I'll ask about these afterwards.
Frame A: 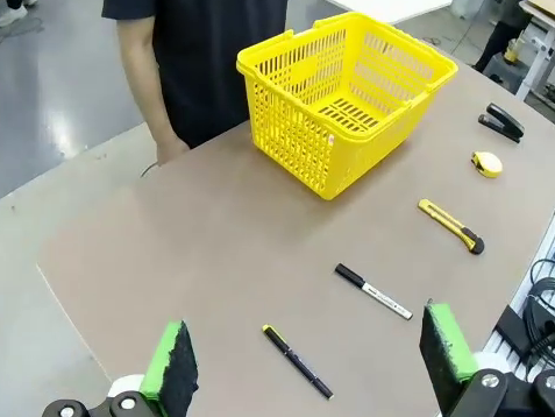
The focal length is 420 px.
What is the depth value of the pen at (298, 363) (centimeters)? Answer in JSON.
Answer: {"estimate_cm": 53.2}
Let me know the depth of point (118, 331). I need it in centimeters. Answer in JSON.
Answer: {"estimate_cm": 53.2}
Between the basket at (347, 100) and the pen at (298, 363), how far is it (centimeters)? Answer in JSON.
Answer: {"estimate_cm": 58.7}
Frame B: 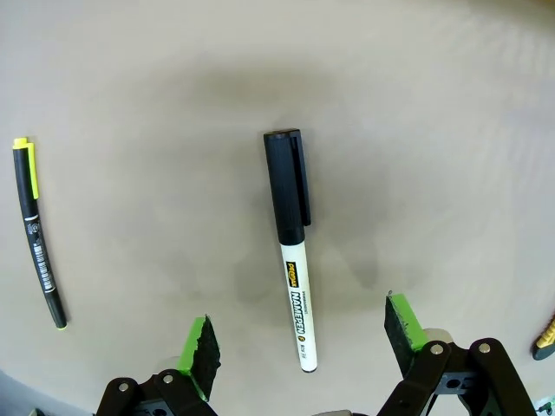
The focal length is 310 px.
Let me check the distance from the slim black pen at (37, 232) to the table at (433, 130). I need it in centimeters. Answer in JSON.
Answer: {"estimate_cm": 22.7}
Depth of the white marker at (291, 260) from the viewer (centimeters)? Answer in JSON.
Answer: {"estimate_cm": 14.6}
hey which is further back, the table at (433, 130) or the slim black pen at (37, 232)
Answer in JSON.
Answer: {"estimate": "slim black pen"}
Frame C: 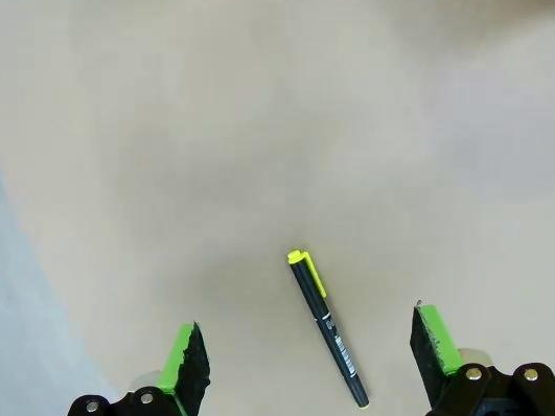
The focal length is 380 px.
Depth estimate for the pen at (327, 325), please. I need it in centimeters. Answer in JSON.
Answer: {"estimate_cm": 23.9}
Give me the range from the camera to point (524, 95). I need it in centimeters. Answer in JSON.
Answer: {"estimate_cm": 20.7}
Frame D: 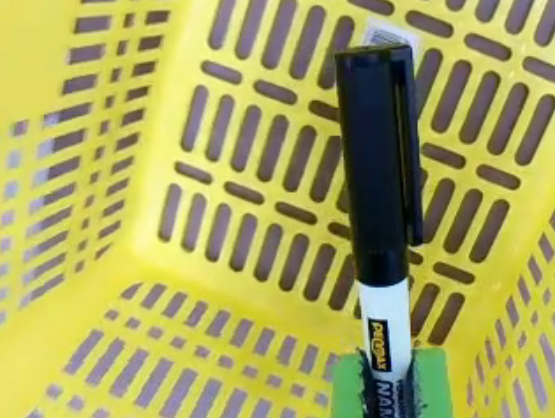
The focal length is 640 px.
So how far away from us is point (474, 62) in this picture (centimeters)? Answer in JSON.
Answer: {"estimate_cm": 26.2}
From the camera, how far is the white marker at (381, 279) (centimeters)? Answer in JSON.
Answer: {"estimate_cm": 12.8}
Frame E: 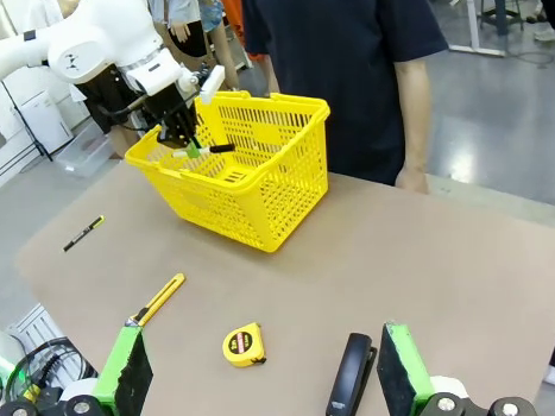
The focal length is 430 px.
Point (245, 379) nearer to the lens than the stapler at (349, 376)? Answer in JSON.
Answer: {"estimate": false}
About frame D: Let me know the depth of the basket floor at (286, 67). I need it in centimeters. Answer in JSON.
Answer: {"estimate_cm": 28.5}
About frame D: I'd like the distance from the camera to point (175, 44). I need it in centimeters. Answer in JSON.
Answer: {"estimate_cm": 29.2}
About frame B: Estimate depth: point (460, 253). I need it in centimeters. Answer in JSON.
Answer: {"estimate_cm": 15.1}
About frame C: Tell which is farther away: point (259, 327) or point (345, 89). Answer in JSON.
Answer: {"estimate": "point (259, 327)"}
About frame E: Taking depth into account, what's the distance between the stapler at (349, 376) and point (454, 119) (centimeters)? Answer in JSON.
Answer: {"estimate_cm": 238.3}
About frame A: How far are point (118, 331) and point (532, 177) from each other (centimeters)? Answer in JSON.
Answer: {"estimate_cm": 88.5}
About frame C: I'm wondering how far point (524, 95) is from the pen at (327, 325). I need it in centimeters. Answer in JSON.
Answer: {"estimate_cm": 20.3}
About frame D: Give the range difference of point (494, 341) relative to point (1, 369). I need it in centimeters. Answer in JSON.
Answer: {"estimate_cm": 3.8}
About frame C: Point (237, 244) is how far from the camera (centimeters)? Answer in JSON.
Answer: {"estimate_cm": 24.9}
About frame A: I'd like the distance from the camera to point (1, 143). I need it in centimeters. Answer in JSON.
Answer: {"estimate_cm": 189.6}
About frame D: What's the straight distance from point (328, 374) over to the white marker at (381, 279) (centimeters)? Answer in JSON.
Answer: {"estimate_cm": 18.8}
